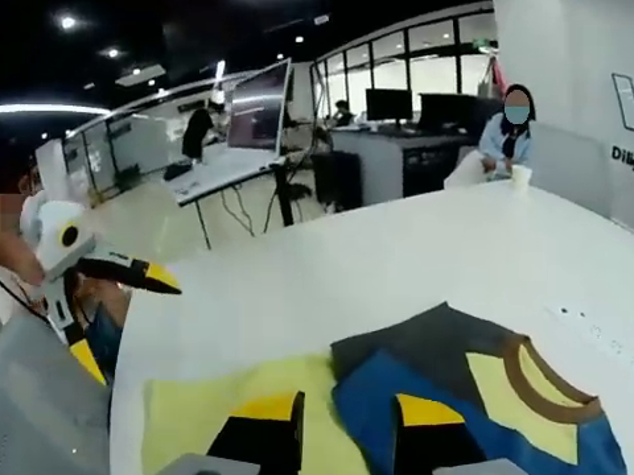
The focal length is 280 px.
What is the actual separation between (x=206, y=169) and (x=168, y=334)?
501 millimetres

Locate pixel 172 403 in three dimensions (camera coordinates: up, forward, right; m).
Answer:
(-0.163, 0.221, -0.154)

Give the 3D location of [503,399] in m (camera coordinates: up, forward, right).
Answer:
(-0.149, 0.185, 0.174)

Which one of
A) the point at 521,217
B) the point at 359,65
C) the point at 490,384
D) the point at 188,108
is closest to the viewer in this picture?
the point at 490,384

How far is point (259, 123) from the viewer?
2.171ft

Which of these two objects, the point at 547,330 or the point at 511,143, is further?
the point at 511,143

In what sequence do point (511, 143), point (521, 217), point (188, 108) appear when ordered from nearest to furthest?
point (521, 217) < point (511, 143) < point (188, 108)

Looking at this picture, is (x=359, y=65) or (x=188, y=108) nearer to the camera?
(x=359, y=65)

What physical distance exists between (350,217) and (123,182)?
6.317 meters

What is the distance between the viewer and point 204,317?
0.359 meters

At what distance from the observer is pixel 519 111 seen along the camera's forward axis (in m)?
1.312

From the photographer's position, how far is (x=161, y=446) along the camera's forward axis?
177 mm

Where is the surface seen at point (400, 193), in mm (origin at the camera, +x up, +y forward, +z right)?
(353, 2087, 644)

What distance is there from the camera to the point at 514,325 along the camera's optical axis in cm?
26.7

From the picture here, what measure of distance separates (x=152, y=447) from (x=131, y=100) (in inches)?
262.89

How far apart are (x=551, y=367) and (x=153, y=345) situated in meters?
0.494

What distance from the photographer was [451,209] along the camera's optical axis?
602mm

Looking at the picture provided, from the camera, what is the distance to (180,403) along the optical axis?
22.4 centimetres

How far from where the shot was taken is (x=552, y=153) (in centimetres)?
75.0

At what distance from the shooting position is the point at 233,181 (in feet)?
1.896

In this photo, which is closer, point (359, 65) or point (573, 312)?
point (573, 312)

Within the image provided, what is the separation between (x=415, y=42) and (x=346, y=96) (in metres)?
2.163

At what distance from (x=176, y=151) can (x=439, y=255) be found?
245.38 inches
